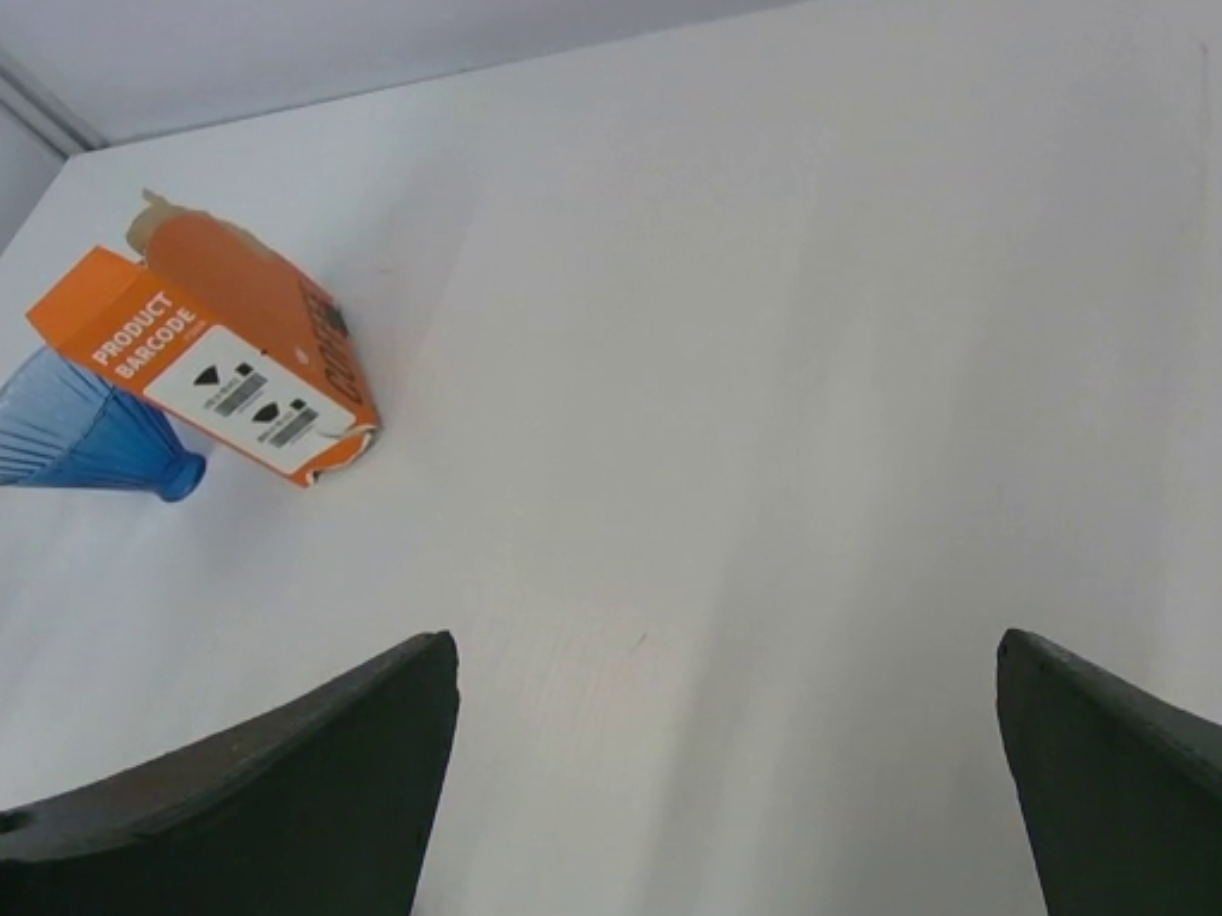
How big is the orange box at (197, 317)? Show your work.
Physical size: about 14.2 cm
Endpoints: (87, 257), (378, 416)
Size in pixels = sqrt((378 - 87)^2 + (416 - 257)^2) = 332 px
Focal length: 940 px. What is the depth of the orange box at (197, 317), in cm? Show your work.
Depth = focal length * physical size / size in pixels = 940 * 14.2 / 332 = 40.2 cm
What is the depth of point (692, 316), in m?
0.433
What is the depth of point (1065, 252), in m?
0.373
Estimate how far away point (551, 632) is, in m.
0.379
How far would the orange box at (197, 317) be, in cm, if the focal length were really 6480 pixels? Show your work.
Depth = focal length * physical size / size in pixels = 6480 * 14.2 / 332 = 277.2 cm
